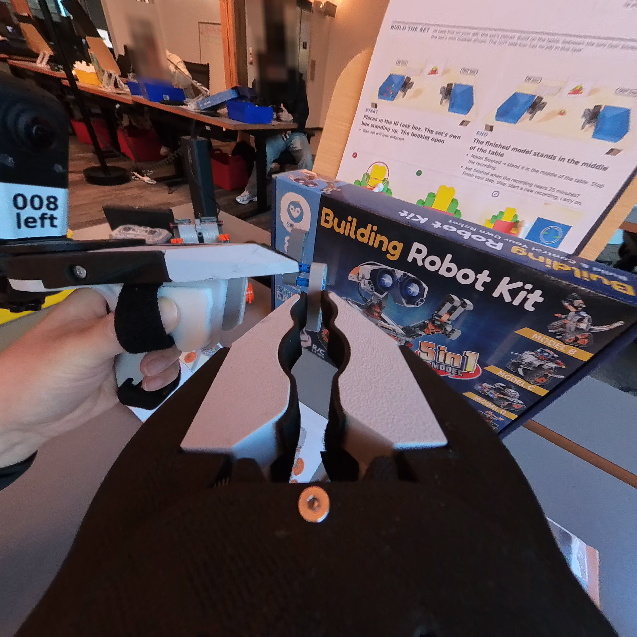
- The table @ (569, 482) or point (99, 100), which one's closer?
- Going with the table @ (569, 482).
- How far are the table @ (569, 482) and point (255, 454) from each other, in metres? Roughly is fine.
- Looks like 0.41 metres.
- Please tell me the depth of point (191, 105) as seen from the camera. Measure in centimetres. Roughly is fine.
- Estimated at 210 centimetres.
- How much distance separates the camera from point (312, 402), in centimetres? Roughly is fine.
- About 34 centimetres.
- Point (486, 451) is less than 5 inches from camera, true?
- Yes
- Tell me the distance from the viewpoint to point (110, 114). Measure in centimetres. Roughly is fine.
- 292 centimetres from the camera.
